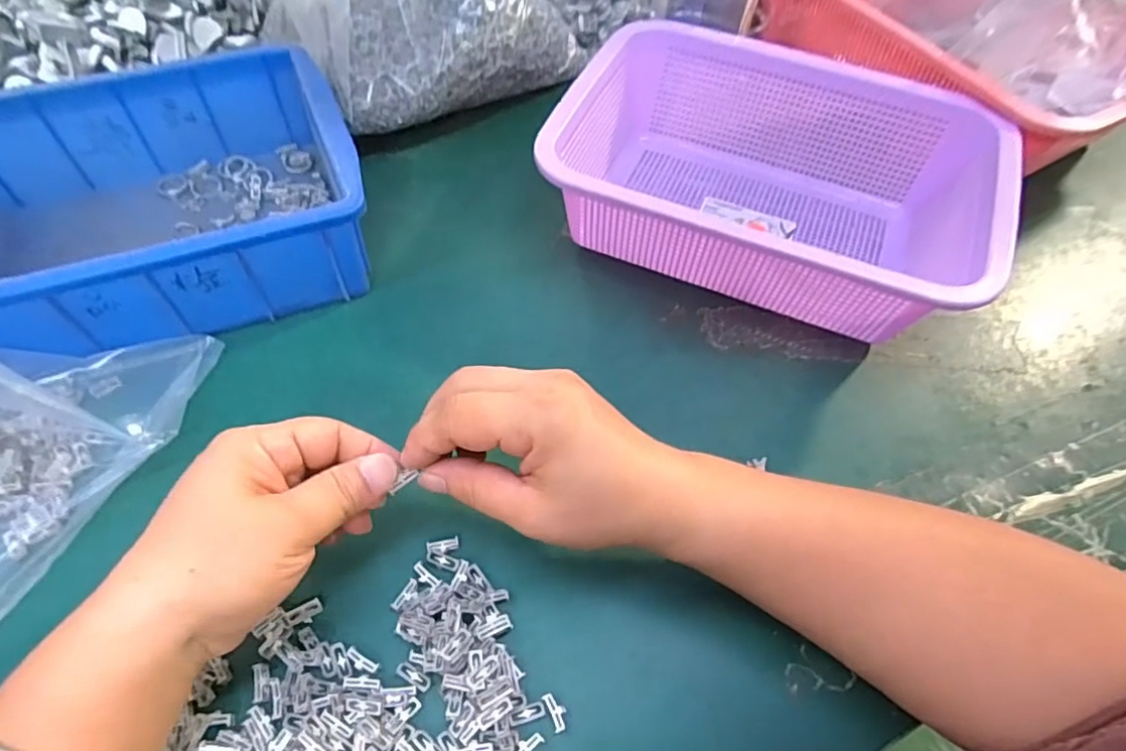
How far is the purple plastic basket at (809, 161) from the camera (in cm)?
38.9
